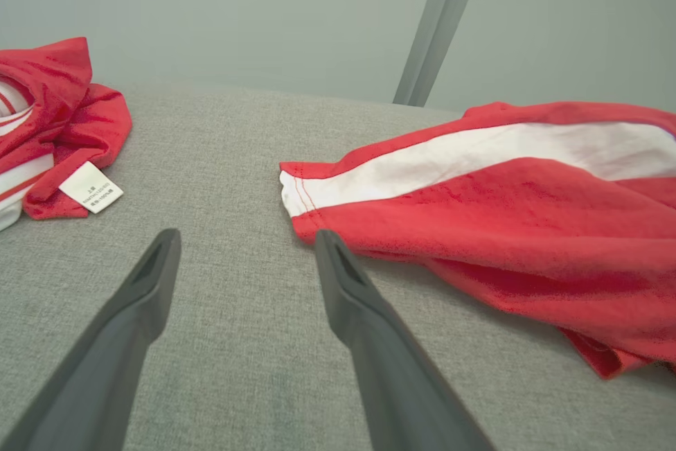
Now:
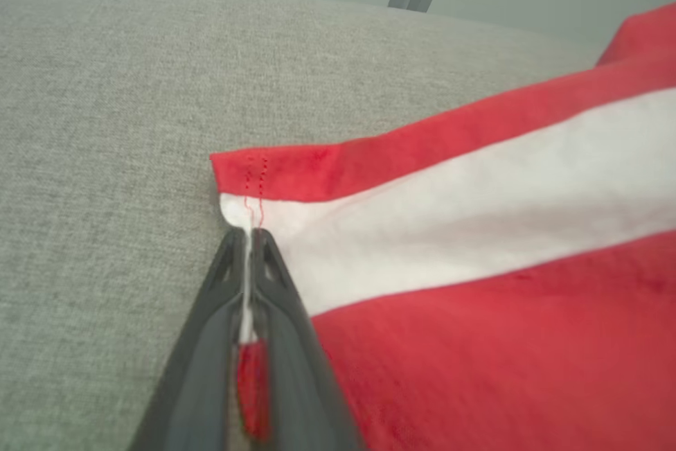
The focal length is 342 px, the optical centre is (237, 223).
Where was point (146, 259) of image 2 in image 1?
[253, 199]
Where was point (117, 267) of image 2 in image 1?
[242, 201]
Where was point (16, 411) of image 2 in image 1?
[213, 236]
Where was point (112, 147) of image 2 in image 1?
[234, 163]
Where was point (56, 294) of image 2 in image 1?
[221, 207]
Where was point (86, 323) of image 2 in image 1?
[233, 216]
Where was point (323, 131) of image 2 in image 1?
[329, 160]
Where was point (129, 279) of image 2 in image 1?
[247, 205]
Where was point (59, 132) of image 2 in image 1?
[210, 157]
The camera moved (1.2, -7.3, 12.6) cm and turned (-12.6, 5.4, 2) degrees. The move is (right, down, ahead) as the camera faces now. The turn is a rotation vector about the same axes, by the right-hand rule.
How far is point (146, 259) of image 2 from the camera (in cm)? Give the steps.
In image 1: (253, 199)
Lens distortion: small
Corrected for the turn = (253, 199) rotated by (12.6, -5.4, -2) degrees = (218, 121)
Disparity in y = 121 - 259 = -138 px
Pixels from centre = 121 - 223 = -102 px
Depth = (focal length × move down - pixels from centre × move ahead) / disparity = (342 × (-7.3) - (-102) × 12.6) / (-138) = (-2496.6 - (-1285.2)) / (-138) = -1211.4 / (-138) = 8.8 cm
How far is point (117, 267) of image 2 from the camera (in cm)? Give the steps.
In image 1: (242, 201)
Lens distortion: small
Corrected for the turn = (242, 201) rotated by (12.6, -5.4, -2) degrees = (207, 123)
Disparity in y = 123 - 267 = -144 px
Pixels from centre = 123 - 223 = -100 px
Depth = (focal length × move down - pixels from centre × move ahead) / disparity = (342 × (-7.3) - (-100) × 12.6) / (-144) = (-2496.6 - (-1260)) / (-144) = -1236.6 / (-144) = 8.6 cm
